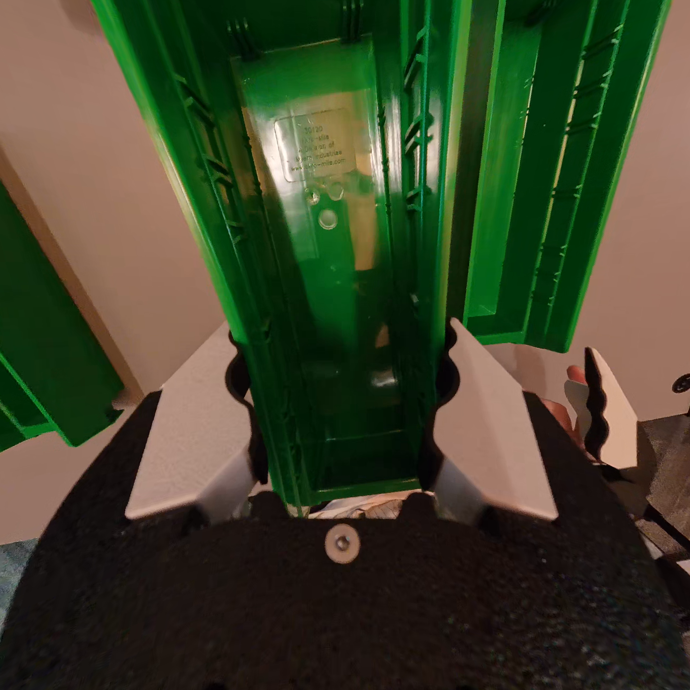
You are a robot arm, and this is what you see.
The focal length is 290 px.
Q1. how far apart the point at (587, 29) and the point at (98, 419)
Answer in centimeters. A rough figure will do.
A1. 54 cm

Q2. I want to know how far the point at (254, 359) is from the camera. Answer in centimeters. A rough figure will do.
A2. 12 cm

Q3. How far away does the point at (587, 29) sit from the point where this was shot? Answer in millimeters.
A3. 211 mm

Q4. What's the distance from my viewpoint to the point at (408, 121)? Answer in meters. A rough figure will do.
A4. 0.12 m

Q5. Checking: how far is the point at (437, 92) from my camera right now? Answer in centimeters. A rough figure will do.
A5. 9 cm

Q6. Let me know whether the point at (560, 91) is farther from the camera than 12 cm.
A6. Yep

